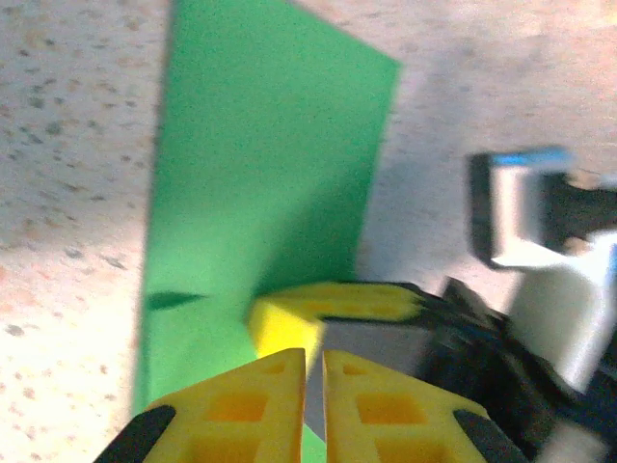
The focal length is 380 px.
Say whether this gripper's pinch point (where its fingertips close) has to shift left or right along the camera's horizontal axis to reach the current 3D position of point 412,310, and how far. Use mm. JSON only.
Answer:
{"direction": "right", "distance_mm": 36}

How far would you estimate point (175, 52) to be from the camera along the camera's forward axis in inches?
4.31

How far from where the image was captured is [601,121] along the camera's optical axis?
0.316 meters

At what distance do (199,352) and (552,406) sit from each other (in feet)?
0.380

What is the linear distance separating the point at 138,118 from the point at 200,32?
32mm

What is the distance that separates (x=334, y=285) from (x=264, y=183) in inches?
2.20

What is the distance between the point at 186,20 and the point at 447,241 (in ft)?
0.596

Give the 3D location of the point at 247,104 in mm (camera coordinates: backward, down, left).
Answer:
(-127, -43, 21)

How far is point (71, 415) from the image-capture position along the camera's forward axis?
0.122m

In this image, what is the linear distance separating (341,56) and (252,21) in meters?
0.039

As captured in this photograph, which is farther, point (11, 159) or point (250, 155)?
point (250, 155)

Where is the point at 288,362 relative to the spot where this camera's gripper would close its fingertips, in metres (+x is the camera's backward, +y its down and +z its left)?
(0.012, -0.006, 0.006)

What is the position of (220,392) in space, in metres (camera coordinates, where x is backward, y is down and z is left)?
(-0.069, 0.030, 0.016)

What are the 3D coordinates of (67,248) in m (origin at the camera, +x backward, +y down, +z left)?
(-0.108, 0.005, 0.070)

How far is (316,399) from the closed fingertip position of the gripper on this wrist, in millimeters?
40

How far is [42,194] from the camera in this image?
100 millimetres

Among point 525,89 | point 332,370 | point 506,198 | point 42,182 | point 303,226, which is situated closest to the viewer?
point 332,370

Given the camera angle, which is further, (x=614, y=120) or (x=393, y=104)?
(x=614, y=120)

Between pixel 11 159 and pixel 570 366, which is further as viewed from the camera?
pixel 570 366

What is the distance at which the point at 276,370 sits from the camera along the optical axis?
0.078 meters

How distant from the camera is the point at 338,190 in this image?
163 millimetres

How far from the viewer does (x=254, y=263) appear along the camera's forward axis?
14.8cm

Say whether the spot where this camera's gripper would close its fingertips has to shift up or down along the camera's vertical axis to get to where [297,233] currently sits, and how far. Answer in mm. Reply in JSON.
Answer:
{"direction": "up", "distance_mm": 33}

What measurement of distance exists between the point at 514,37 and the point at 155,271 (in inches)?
8.74

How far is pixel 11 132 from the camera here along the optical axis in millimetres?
93

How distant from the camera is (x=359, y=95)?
15.5cm

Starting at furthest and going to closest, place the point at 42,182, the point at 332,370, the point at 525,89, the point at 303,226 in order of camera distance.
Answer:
1. the point at 525,89
2. the point at 303,226
3. the point at 42,182
4. the point at 332,370
